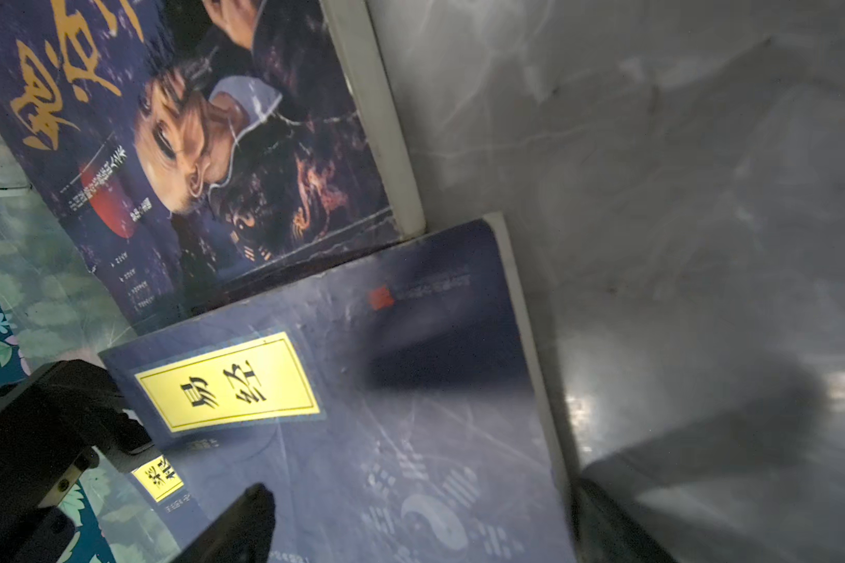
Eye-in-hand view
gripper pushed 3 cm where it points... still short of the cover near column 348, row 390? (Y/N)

N

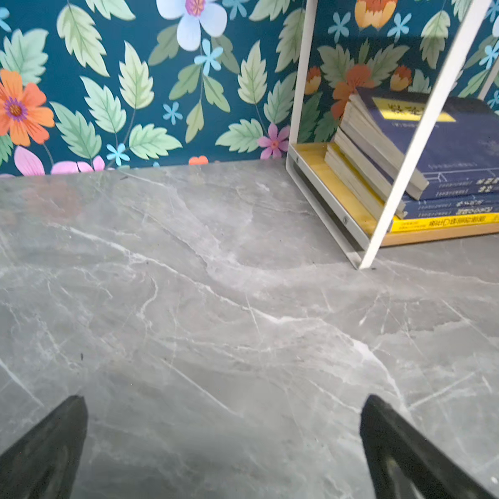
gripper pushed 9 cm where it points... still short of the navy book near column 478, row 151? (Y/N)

Y

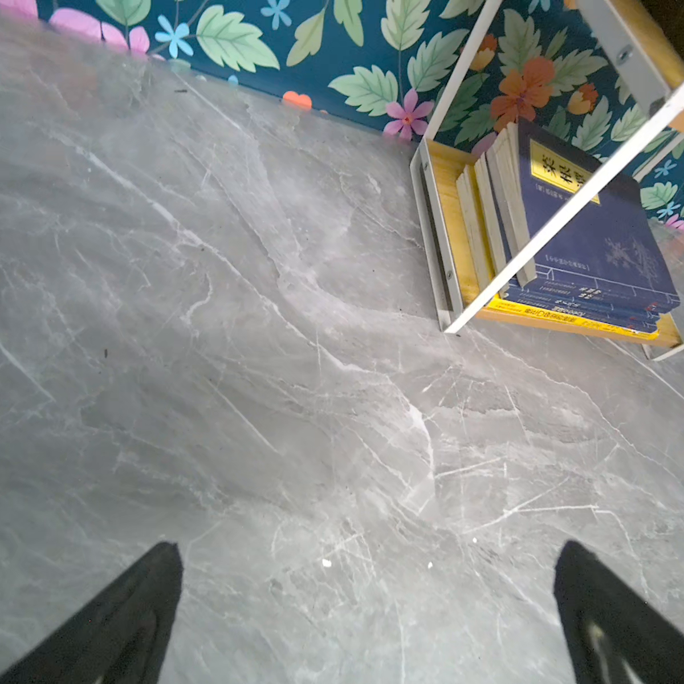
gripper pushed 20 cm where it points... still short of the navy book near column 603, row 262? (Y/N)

Y

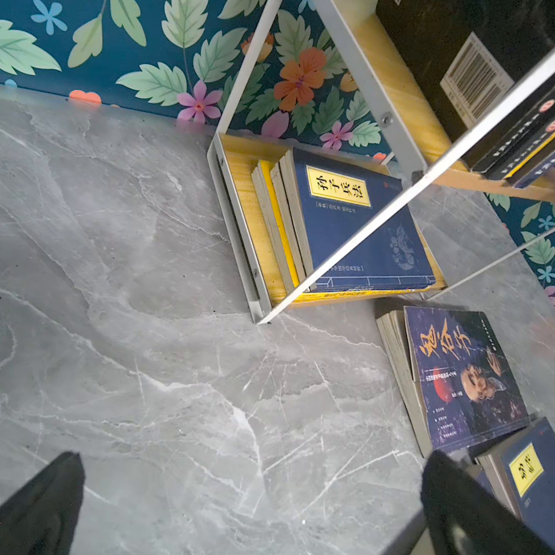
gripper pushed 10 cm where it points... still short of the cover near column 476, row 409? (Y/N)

Y

